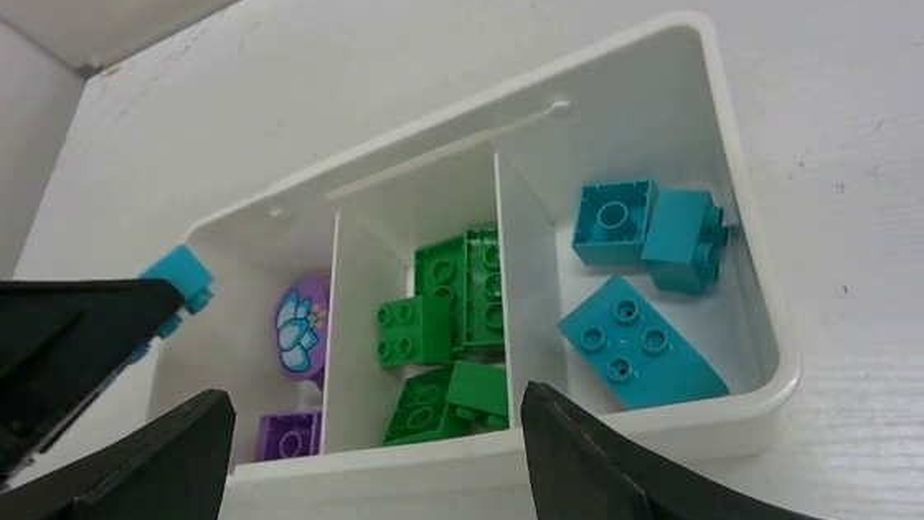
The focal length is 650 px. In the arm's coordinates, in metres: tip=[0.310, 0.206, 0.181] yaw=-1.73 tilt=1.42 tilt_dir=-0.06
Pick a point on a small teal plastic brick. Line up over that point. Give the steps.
Small teal plastic brick: pixel (644, 360)
Spot straight below the gripper: (502, 467)
Gap right in the image ≈ 0.037 m
Gap up in the image ≈ 0.043 m
Image right, in the arm's axes = (cos(yaw), sin(yaw)) = (cos(-1.73), sin(-1.73)) = (-0.159, -0.987)
Image up, in the arm's axes = (-sin(yaw), cos(yaw)) = (0.987, -0.159)
Move = gap right × image right + gap up × image up = 0.037 × (-0.159, -0.987) + 0.043 × (0.987, -0.159) = (0.037, -0.043) m
Goal = tip + move = (0.310, 0.206) + (0.037, -0.043) = (0.347, 0.163) m
Distance to move = √(0.037² + (-0.043)²) = 0.057 m
Already lined up (within 0.02 m)? 0.057 ≥ 0.02, so no
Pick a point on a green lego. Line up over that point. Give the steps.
Green lego: pixel (413, 324)
Spot straight below the gripper: (502, 467)
Gap right in the image ≈ -0.062 m
Gap up in the image ≈ 0.092 m
Image right, in the arm's axes = (cos(yaw), sin(yaw)) = (cos(-1.73), sin(-1.73)) = (-0.159, -0.987)
Image up, in the arm's axes = (-sin(yaw), cos(yaw)) = (0.987, -0.159)
Move = gap right × image right + gap up × image up = -0.062 × (-0.159, -0.987) + 0.092 × (0.987, -0.159) = (0.101, 0.047) m
Goal = tip + move = (0.310, 0.206) + (0.101, 0.047) = (0.411, 0.253) m
Distance to move = √(0.101² + 0.047²) = 0.111 m
Already lined up (within 0.02 m)? 0.111 ≥ 0.02, so no
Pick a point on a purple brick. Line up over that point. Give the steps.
Purple brick: pixel (284, 436)
Spot straight below the gripper: (502, 467)
Gap right in the image ≈ -0.133 m
Gap up in the image ≈ 0.050 m
Image right, in the arm's axes = (cos(yaw), sin(yaw)) = (cos(-1.73), sin(-1.73)) = (-0.159, -0.987)
Image up, in the arm's axes = (-sin(yaw), cos(yaw)) = (0.987, -0.159)
Move = gap right × image right + gap up × image up = -0.133 × (-0.159, -0.987) + 0.050 × (0.987, -0.159) = (0.070, 0.123) m
Goal = tip + move = (0.310, 0.206) + (0.070, 0.123) = (0.380, 0.329) m
Distance to move = √(0.070² + 0.123²) = 0.142 m
Already lined up (within 0.02 m)? 0.142 ≥ 0.02, so no
